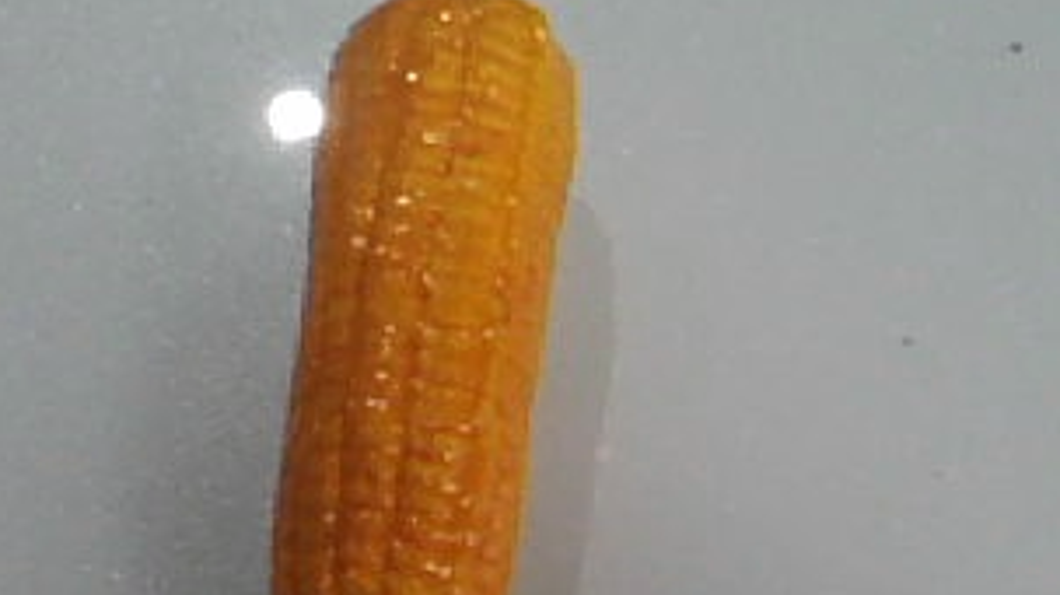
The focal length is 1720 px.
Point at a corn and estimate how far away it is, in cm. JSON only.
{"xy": [449, 134], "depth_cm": 28.0}
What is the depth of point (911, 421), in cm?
30.8
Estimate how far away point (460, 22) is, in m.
0.289
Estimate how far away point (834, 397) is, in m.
0.310
